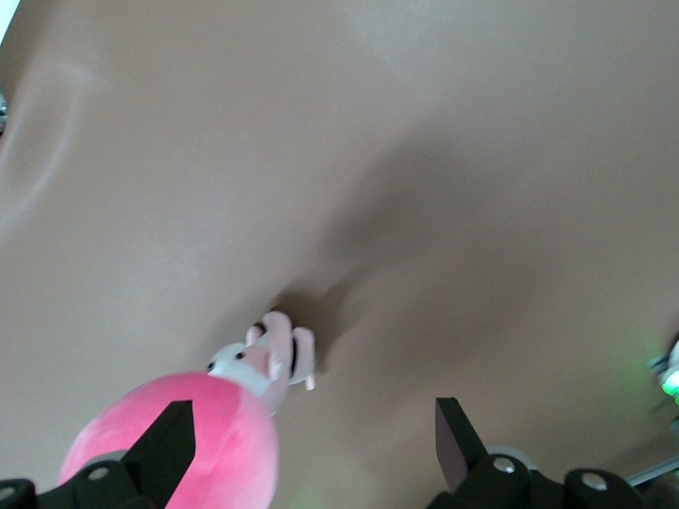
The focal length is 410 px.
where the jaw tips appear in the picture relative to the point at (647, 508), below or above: Above.
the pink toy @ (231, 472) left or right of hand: Left.
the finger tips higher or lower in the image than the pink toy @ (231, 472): Higher.
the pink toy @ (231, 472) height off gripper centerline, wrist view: 89 mm down.
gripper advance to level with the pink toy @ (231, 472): 87 mm.
